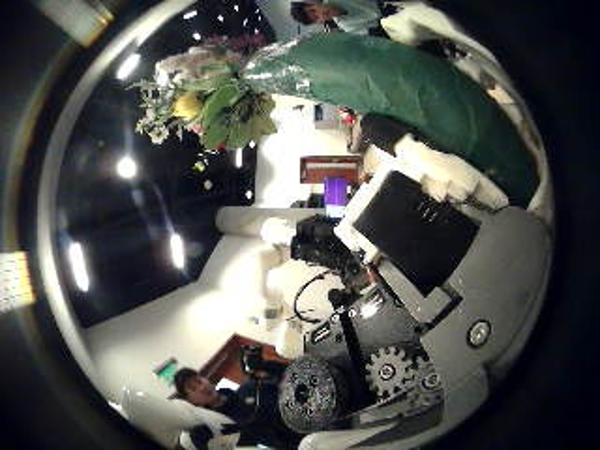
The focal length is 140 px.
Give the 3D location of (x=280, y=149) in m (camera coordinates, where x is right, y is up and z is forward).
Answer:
(-0.498, 2.277, 4.141)

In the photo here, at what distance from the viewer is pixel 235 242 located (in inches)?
105.27

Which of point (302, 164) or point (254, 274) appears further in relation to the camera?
point (302, 164)

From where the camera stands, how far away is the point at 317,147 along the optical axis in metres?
3.946

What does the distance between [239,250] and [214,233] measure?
0.873m

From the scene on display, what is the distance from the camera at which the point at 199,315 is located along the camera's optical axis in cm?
133.9

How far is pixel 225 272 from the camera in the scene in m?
2.219

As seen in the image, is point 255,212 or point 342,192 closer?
point 342,192

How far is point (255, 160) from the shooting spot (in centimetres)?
425.9

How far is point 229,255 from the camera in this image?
8.055 feet

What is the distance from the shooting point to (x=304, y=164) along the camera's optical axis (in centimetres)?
412.3

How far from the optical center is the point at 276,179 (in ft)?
13.877

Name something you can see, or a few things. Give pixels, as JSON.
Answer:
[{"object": "bouquet", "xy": [329, 75]}]

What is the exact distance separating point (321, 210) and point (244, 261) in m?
1.685

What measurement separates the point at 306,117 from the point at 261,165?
2135 millimetres

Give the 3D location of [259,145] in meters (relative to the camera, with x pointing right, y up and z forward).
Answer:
(-1.201, 2.511, 4.244)

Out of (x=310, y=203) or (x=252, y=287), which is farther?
(x=310, y=203)

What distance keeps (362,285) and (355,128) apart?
3.772 m
